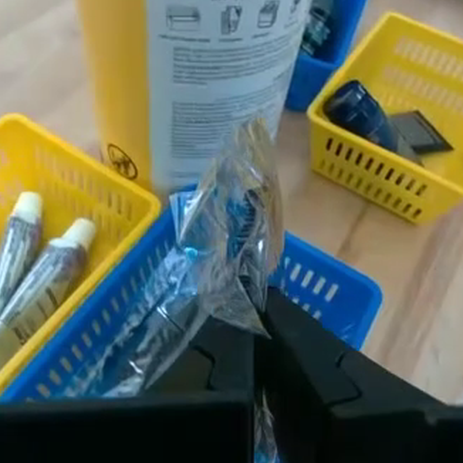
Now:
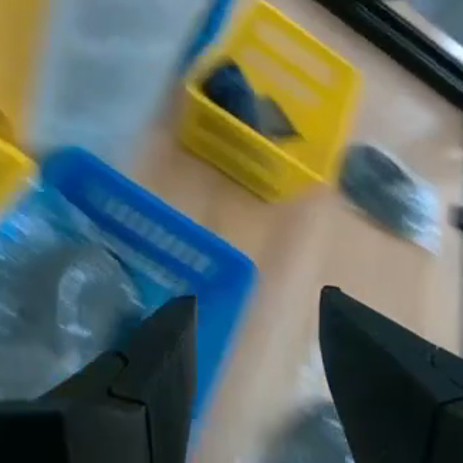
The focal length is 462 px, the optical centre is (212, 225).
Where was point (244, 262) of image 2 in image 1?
[371, 287]
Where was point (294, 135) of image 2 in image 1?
[443, 148]
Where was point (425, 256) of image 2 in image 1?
out of view
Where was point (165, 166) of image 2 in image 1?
[299, 195]
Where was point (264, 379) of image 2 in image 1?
hidden
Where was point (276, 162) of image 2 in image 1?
[415, 181]
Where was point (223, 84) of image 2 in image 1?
[349, 107]
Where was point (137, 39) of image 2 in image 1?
[231, 78]
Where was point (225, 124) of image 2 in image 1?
[353, 146]
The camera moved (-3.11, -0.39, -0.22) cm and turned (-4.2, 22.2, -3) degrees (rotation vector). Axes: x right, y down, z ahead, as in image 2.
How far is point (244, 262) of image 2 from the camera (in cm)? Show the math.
Same point in image 1: (371, 287)
Lens distortion: small
With the camera's turn undone = (371, 287) rotated by (4.2, -22.2, 3) degrees = (183, 253)
Disparity in x = 183 - 244 = -61 px
Pixels from centre = 183 - 212 = -29 px
Depth = (focal length * move right - pixels from centre * move ahead) / disparity = (462 * (-3.11) - (-29) * (-0.22)) / (-61) = (-1436.82 - 6.38) / (-61) = -1443.2 / (-61) = 23.7 cm
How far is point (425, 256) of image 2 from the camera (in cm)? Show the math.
Same point in image 1: out of view, so can't triangulate
Depth by eye: about 40.1 cm
